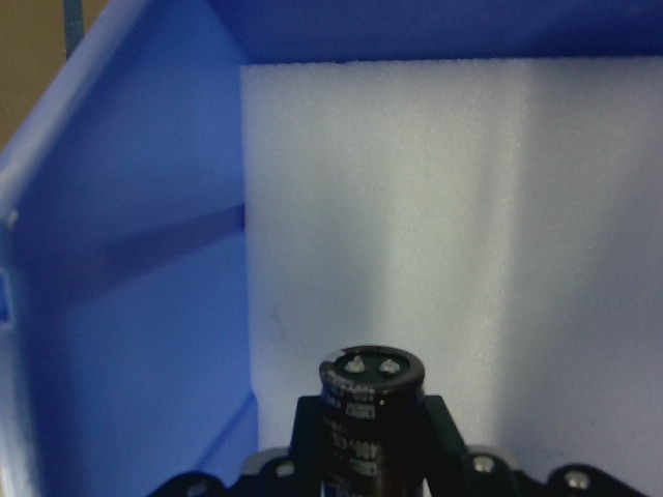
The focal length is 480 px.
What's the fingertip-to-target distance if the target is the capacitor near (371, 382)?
The gap is 3 cm.
